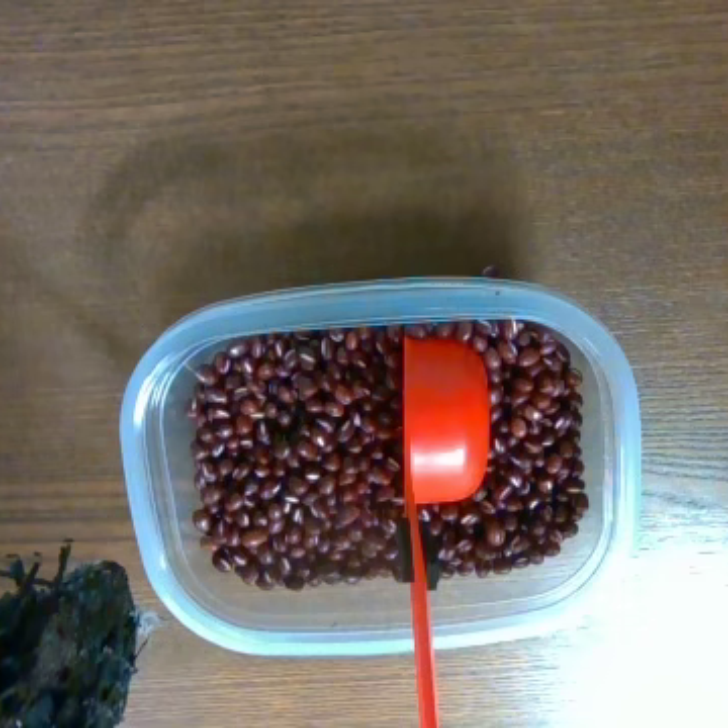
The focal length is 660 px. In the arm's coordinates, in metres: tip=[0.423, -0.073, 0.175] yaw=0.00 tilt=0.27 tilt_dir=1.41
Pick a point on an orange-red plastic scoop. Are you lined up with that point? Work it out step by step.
Orange-red plastic scoop: at (447, 387)
Where the gripper would land: (443, 418)
Error right in the image ~ 0.001 m
Error up in the image ~ 0.009 m
Image right, in the arm's axes = (cos(yaw), sin(yaw)) = (cos(0.00), sin(0.00)) = (1.000, 0.000)
Image up, in the arm's axes = (-sin(yaw), cos(yaw)) = (0.000, 1.000)
Move = error right * image right + error up * image up = 0.001 * (1.000, 0.000) + 0.009 * (0.000, 1.000) = (0.001, 0.009) m
New position = tip + move = (0.423, -0.073) + (0.001, 0.009) = (0.424, -0.064) m
Distance to move = sqrt(0.001**2 + 0.009**2) = 0.009 m
Lined up (within 0.02 m)? 0.009 < 0.02, so yes
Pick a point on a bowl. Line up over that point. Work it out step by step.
Bowl: at (334, 619)
Where the gripper would land: (443, 418)
Error right in the image ~ -0.038 m
Error up in the image ~ -0.073 m
Image right, in the arm's axes = (cos(yaw), sin(yaw)) = (cos(0.00), sin(0.00)) = (1.000, 0.000)
Image up, in the arm's axes = (-sin(yaw), cos(yaw)) = (0.000, 1.000)
Move = error right * image right + error up * image up = -0.038 * (1.000, 0.000) + (-0.073) * (0.000, 1.000) = (-0.038, -0.073) m
New position = tip + move = (0.423, -0.073) + (-0.038, -0.073) = (0.385, -0.146) m
Distance to move = sqrt((-0.038)**2 + (-0.073)**2) = 0.082 m
Already lined up (within 0.02 m)? 0.082 >= 0.02, so no
